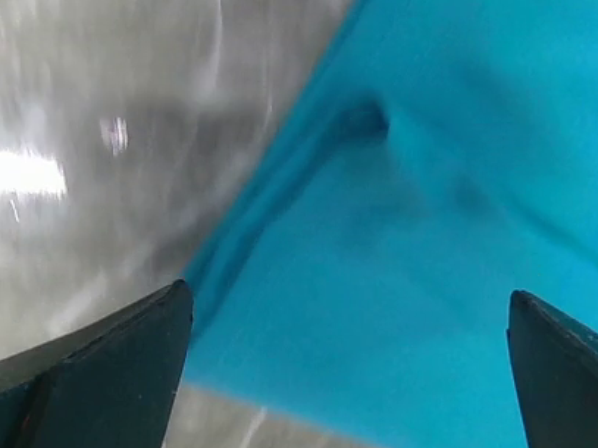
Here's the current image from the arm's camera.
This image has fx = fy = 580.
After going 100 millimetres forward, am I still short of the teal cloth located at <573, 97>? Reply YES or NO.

NO

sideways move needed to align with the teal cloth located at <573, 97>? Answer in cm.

About 7.4 centimetres right.

